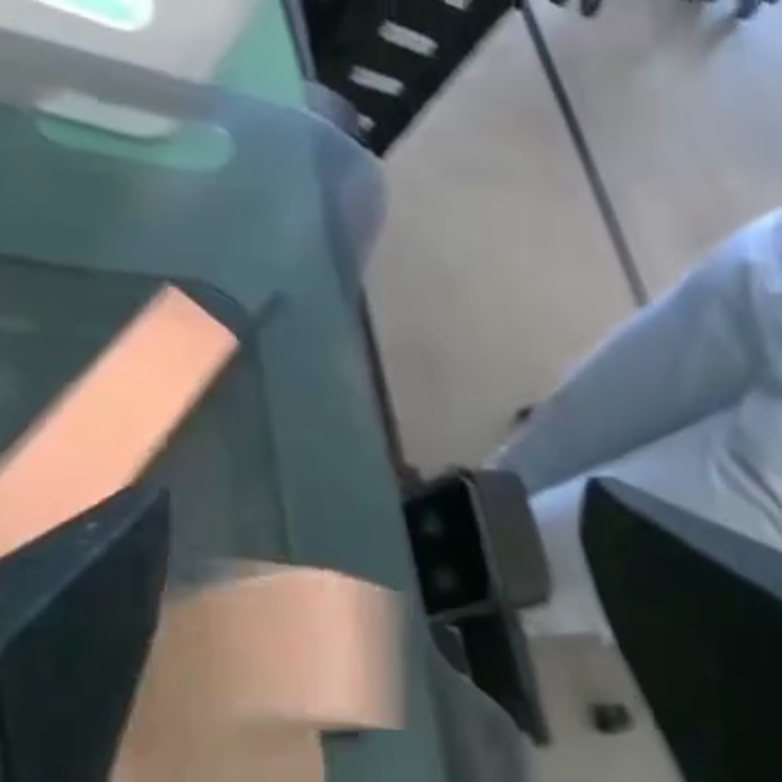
1. How far off is the long salmon block at column 72, row 444 from the hand's fingertips, in inches? No need to be exact. Just the number.
5
